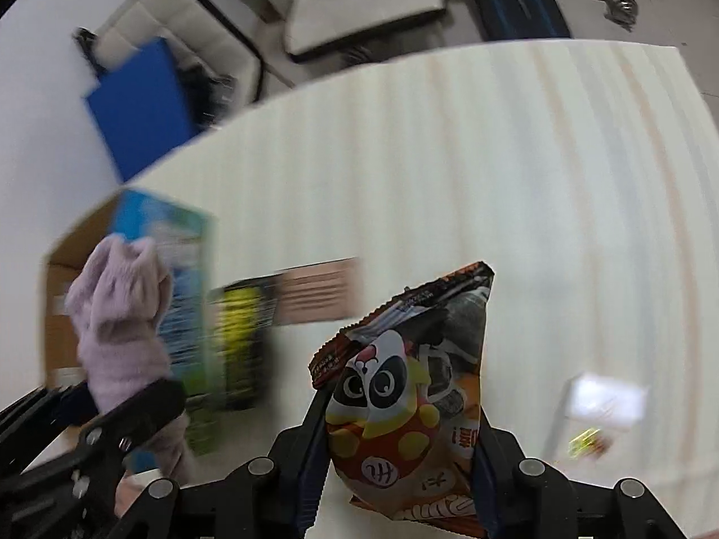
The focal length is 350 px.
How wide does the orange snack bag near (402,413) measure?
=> About 42 mm
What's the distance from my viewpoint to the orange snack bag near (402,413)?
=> About 92 mm
